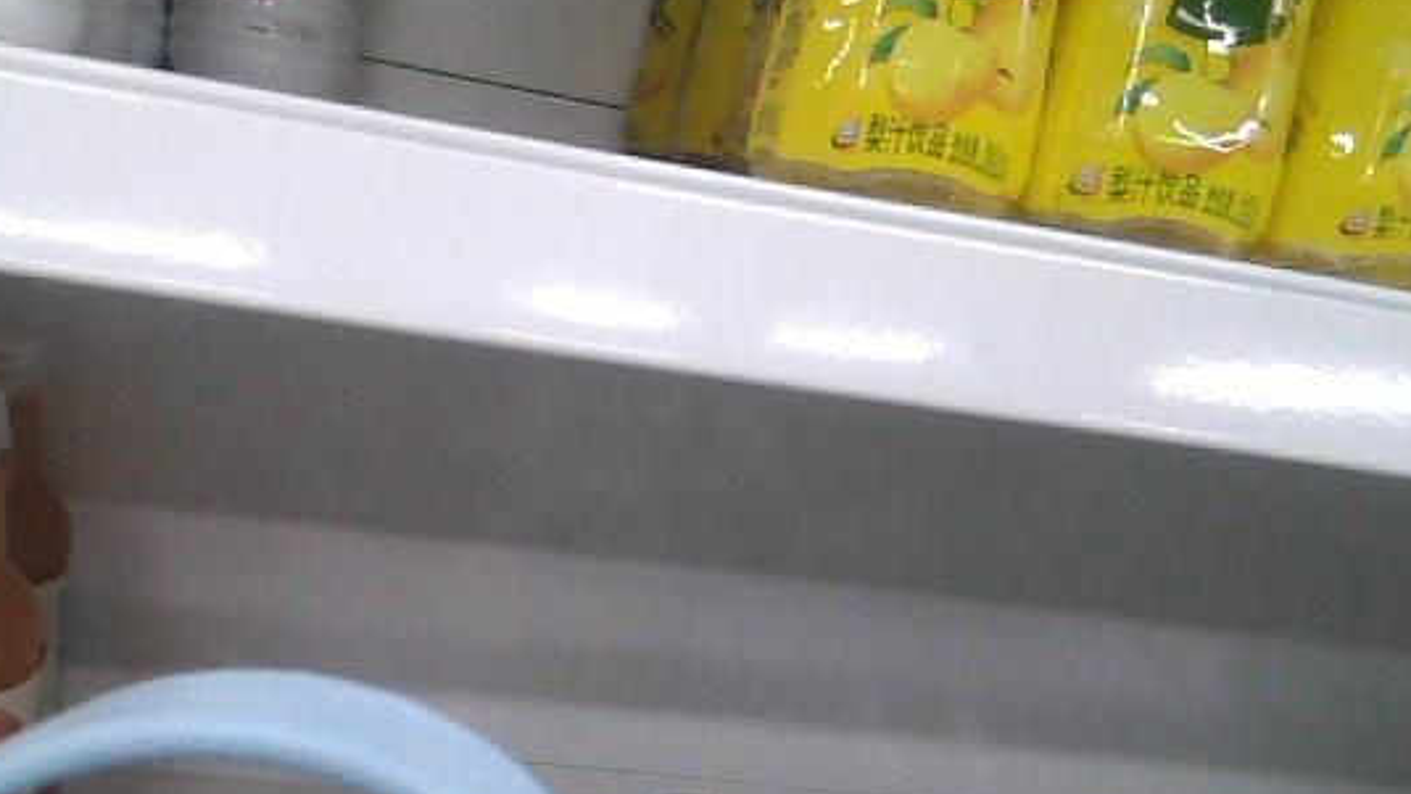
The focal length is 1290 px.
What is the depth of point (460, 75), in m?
0.52
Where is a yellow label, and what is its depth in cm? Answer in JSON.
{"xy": [1172, 75], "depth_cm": 29.2}
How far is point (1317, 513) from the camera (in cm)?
62.6
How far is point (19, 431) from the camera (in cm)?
48.1
